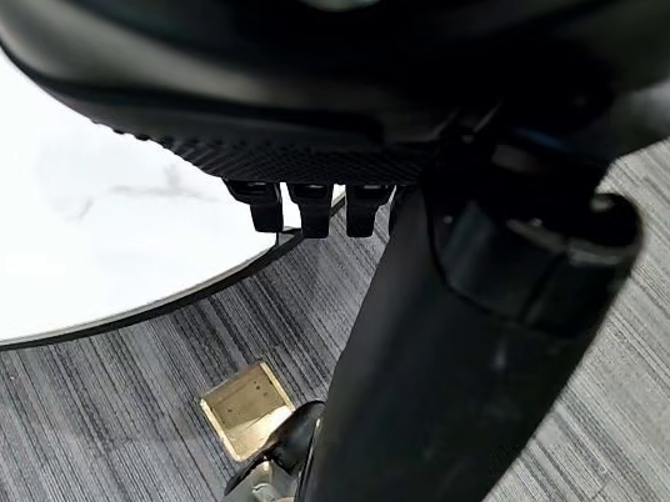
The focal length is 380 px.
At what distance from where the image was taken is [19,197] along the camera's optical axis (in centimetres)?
29.9

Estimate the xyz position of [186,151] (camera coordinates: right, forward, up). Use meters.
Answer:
(-0.027, 0.071, 0.018)

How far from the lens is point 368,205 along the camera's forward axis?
0.142 m

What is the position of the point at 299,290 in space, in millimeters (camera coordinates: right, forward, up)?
(-65, 704, -74)

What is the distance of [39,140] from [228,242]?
0.180 metres

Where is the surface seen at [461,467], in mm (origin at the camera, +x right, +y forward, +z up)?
(20, 57, -35)

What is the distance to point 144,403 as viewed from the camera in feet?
2.083

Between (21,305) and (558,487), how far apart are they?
776mm

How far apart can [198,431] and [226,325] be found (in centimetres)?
18.1

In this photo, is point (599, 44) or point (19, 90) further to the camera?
point (19, 90)

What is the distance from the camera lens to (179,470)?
1.974ft

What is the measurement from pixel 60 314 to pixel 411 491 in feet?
0.933

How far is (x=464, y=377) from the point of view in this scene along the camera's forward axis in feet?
0.162

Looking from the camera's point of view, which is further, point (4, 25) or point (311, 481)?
point (311, 481)

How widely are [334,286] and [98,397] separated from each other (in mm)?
446

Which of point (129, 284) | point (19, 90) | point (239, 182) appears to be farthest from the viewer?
point (19, 90)

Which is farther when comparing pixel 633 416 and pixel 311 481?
pixel 633 416

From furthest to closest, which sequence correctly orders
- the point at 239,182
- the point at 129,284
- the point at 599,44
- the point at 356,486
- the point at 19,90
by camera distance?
1. the point at 19,90
2. the point at 129,284
3. the point at 239,182
4. the point at 356,486
5. the point at 599,44

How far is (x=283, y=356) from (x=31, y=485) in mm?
443

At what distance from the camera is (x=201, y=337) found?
0.670 metres

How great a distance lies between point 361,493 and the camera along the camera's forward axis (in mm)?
71

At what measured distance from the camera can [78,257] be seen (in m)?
0.282

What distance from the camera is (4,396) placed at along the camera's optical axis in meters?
0.636
